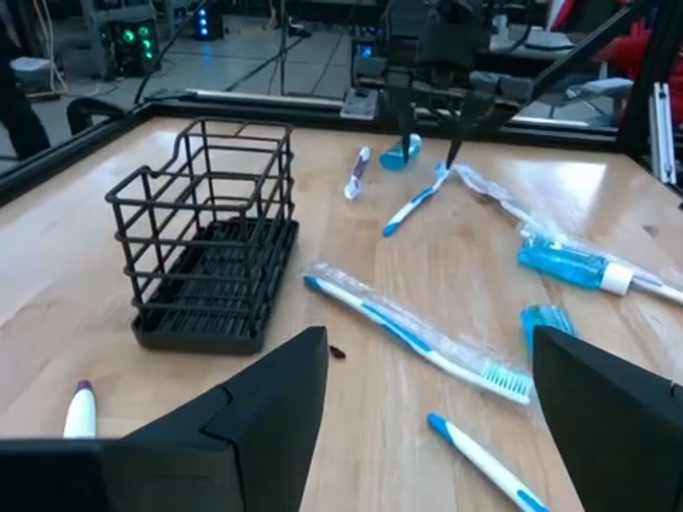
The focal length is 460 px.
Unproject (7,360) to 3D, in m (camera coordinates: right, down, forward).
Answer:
(-0.196, 0.062, 0.288)

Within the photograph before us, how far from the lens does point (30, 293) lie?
13.50 inches

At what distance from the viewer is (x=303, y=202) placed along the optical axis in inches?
18.99

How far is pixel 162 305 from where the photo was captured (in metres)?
0.297

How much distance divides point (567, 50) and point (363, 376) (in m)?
1.137

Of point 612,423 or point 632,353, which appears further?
point 632,353

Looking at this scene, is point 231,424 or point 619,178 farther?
point 619,178

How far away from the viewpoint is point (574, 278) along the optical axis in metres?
0.360

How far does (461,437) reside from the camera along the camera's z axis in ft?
0.763

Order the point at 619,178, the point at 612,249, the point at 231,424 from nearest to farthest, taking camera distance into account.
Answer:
the point at 231,424
the point at 612,249
the point at 619,178

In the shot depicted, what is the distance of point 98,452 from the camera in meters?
0.037

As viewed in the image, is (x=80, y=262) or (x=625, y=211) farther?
(x=625, y=211)

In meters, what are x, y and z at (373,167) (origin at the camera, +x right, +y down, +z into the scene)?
(0.041, -0.111, 0.577)

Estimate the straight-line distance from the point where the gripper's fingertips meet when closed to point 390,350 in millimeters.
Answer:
195

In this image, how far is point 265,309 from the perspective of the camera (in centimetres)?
31.4

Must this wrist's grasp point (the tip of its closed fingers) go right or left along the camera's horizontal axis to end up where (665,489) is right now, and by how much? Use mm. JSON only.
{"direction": "right", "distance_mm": 24}

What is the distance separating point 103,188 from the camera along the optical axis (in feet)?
1.625

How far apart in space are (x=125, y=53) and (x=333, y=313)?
4.657 m

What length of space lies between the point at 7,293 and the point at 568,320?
39.2 centimetres

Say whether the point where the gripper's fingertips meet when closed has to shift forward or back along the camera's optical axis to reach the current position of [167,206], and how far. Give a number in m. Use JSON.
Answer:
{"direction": "forward", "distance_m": 0.137}

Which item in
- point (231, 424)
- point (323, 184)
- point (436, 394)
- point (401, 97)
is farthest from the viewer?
point (323, 184)

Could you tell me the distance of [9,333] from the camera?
1.010 feet

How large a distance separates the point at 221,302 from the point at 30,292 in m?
0.136

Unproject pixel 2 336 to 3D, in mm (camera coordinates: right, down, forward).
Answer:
(-211, 50, 305)

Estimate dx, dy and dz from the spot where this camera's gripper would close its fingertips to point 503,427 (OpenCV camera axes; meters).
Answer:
(0.069, 0.075, 0.139)

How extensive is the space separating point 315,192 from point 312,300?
19.1 centimetres

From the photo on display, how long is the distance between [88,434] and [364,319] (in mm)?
172
